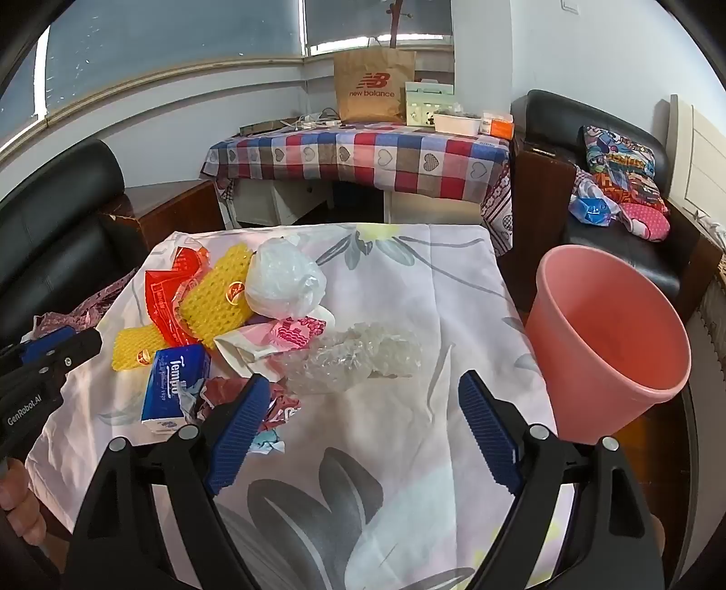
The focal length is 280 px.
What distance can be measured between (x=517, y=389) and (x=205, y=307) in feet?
0.80

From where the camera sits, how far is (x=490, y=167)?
707 mm

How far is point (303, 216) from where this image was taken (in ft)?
5.01

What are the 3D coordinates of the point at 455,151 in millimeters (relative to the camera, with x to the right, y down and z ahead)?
(273, -443, 721)

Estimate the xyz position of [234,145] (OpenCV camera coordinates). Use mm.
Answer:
(-595, -707, 1043)

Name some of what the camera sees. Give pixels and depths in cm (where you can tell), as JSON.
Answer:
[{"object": "crumpled maroon paper wad", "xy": [218, 400]}, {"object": "knotted white plastic bag", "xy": [284, 284], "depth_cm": 18.7}, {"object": "round pink plastic bin", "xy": [608, 331]}, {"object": "floral-cloth bench", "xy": [409, 282], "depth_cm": 28.7}]

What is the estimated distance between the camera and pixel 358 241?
1.090 feet

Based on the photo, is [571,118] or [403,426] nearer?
[403,426]

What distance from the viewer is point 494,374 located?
0.658 ft

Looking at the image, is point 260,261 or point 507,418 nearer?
point 507,418

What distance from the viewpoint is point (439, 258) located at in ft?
1.03

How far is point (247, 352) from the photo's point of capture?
0.575 ft

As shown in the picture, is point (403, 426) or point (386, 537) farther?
point (403, 426)

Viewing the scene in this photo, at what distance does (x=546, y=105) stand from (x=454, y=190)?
28.89 inches

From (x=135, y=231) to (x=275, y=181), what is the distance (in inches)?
33.18

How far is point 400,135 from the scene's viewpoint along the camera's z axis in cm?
78.2

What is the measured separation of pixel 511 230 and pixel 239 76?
58.14 inches

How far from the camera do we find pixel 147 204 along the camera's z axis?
0.42 m
